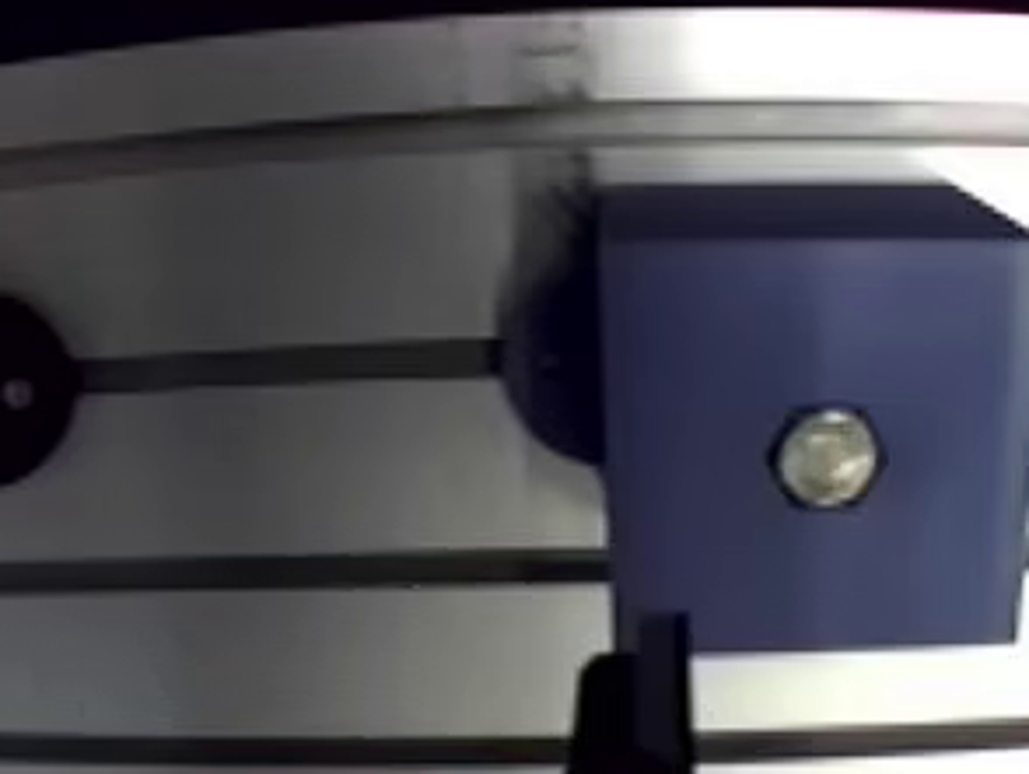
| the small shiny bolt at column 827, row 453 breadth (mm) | 18 |
